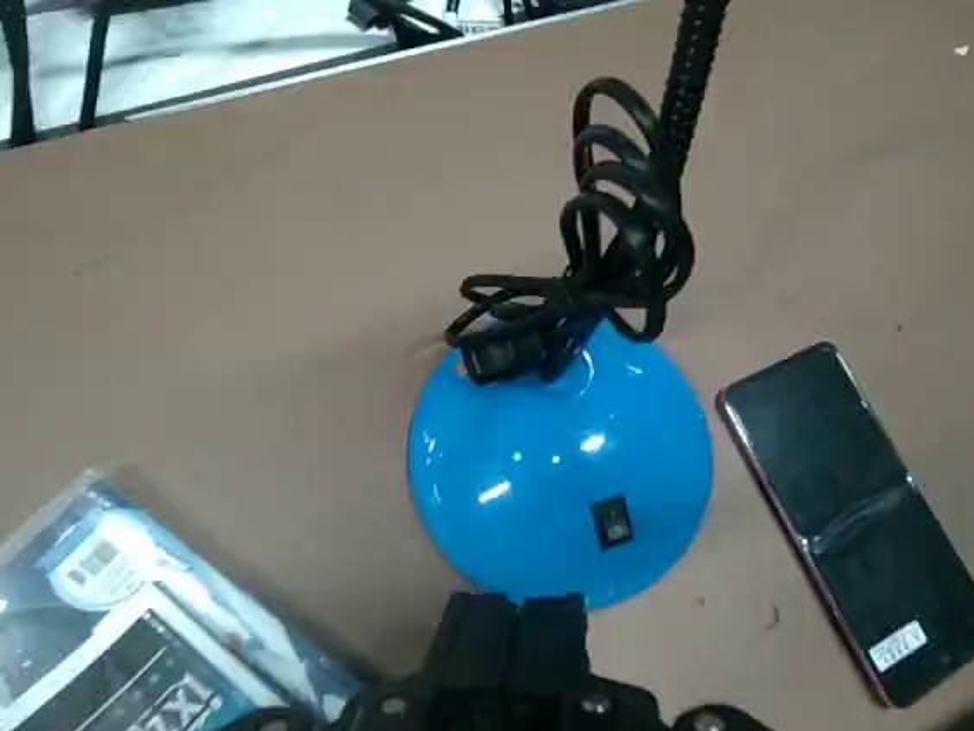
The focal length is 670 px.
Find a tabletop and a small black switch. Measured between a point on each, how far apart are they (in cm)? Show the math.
Tabletop: at (259, 260), depth ≈ 30.4 cm
Small black switch: at (612, 521), depth ≈ 27.0 cm
Difference across the image ≈ 19.5 cm
Depth difference = 30.4 − 27.0 = 3.4 cm
Distance = √(difference across the image² + depth difference²) = √(19.5² + 3.4²) = 19.8 cm
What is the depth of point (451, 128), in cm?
34.1
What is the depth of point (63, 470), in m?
0.266
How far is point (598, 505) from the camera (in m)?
0.268
